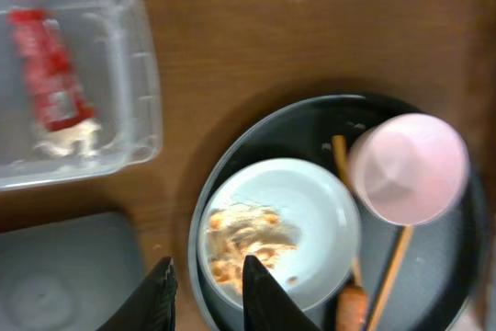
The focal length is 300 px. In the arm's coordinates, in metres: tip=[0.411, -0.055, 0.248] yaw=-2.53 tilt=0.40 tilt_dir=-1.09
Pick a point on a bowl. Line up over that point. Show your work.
Bowl: at (408, 159)
Spot straight below the gripper: (198, 181)
Error right in the picture ≈ 0.254 m
Error up in the picture ≈ 0.027 m
Picture right, in the arm's axes = (cos(yaw), sin(yaw)) = (cos(-2.53), sin(-2.53)) = (-0.819, -0.574)
Picture up, in the arm's axes = (-sin(yaw), cos(yaw)) = (0.574, -0.819)
Move = error right × picture right + error up × picture up = 0.254 × (-0.819, -0.574) + 0.027 × (0.574, -0.819) = (-0.193, -0.168) m
New position = tip + move = (0.411, -0.055) + (-0.193, -0.168) = (0.218, -0.223) m
Length of the move = √((-0.193)² + (-0.168)²) = 0.256 m
Lined up to begin with (within 0.02 m)? 0.256 ≥ 0.02, so no
